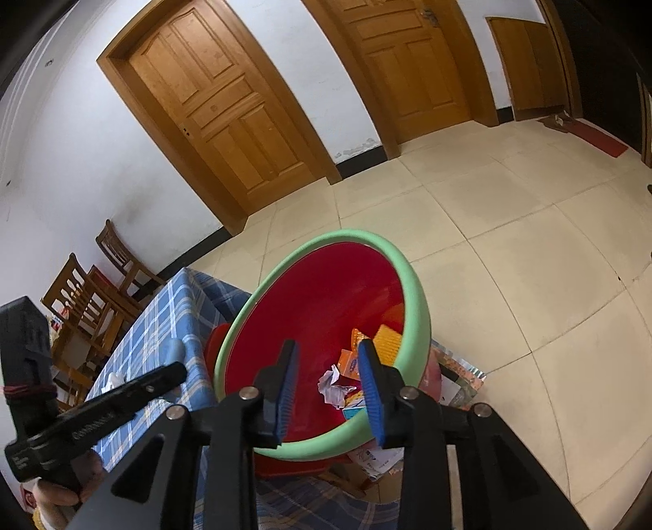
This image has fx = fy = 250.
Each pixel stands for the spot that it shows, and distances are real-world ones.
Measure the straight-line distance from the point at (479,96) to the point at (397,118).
The distance is about 0.69 meters.
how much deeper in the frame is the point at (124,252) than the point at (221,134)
Around 0.26 meters deeper.
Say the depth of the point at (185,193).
Depth: 1.60 meters.
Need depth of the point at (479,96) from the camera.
Somewhere near 1.18 meters.
